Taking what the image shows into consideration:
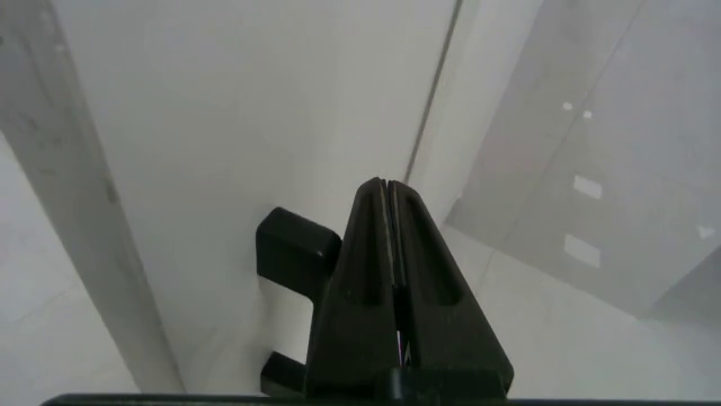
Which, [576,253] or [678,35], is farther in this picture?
[576,253]

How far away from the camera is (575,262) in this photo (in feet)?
3.100

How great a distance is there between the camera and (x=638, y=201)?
80.5cm

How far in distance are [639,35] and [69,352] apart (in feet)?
4.092

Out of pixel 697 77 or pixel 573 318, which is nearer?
pixel 697 77

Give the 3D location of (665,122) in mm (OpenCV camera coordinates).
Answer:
(597, -159, 713)

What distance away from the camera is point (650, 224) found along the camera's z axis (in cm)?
81.5

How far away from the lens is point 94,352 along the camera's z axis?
0.733 meters

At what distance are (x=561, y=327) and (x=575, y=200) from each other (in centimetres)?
34.6

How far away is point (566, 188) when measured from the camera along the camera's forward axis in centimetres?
86.8

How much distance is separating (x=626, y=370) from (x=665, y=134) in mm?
567

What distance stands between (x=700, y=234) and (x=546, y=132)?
14.80 inches

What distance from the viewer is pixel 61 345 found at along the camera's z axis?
73.6 cm

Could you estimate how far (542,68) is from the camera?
2.542 feet

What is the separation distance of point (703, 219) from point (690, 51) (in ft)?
1.135

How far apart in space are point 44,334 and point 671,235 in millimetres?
1345

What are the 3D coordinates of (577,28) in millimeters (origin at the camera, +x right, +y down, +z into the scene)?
(424, -340, 711)

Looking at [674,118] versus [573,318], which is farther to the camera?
[573,318]

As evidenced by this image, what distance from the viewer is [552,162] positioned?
0.854 meters

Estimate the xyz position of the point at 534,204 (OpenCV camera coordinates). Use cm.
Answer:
(44.1, 0.3, 92.4)

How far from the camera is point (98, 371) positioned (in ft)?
2.322
